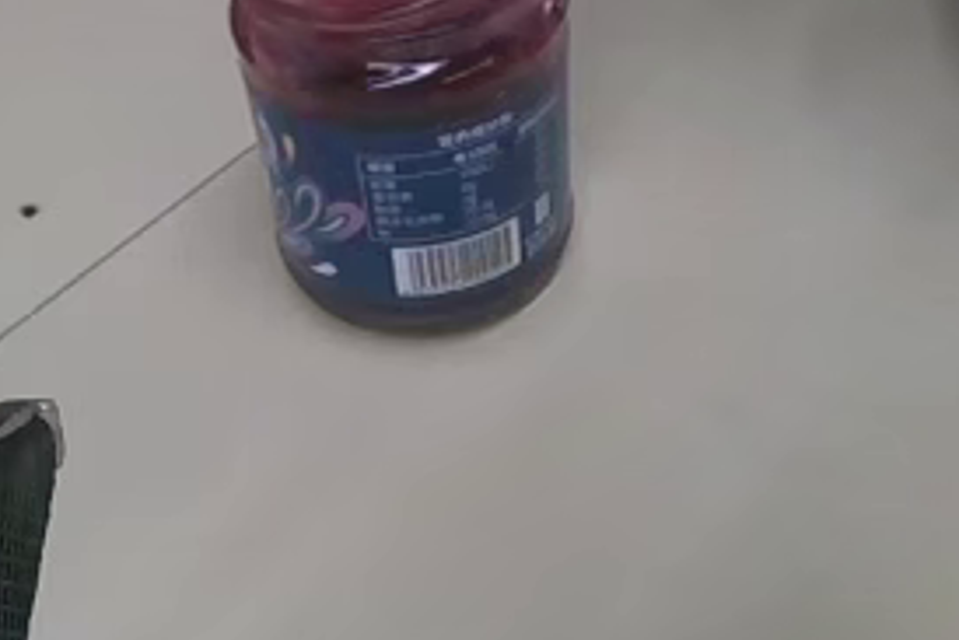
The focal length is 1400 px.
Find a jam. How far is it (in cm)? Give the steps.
Location: (404, 78)
Edge pixels: (245, 80), (563, 66)
Apparent size = √((563 - 245)² + (80 - 66)²) = 318 px
Physical size ≈ 5.3 cm
Depth = focal length · physical size / apparent size = 1400 · 5.3 / 318 = 23.3 cm
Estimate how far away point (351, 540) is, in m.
0.23
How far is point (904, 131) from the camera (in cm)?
29.0
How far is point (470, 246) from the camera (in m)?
0.24
